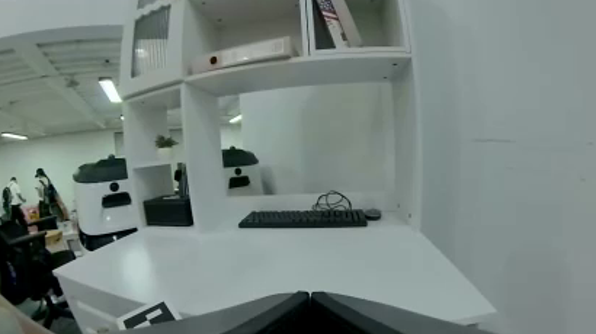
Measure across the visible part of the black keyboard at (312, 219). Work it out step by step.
Physical size ≈ 41.2 cm
Opposite edges: (243, 219), (365, 219)
Size in pixels = 365 - 243 = 122 px
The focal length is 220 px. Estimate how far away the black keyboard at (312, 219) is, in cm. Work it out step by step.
Distance from the camera = focal length * physical size / size in pixels = 220 * 41.2 / 122 = 74.3 cm
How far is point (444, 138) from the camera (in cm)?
69.9
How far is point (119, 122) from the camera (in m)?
3.000
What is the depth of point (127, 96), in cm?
59.4
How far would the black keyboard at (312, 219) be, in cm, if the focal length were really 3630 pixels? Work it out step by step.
Distance from the camera = focal length * physical size / size in pixels = 3630 * 41.2 / 122 = 1225.9 cm
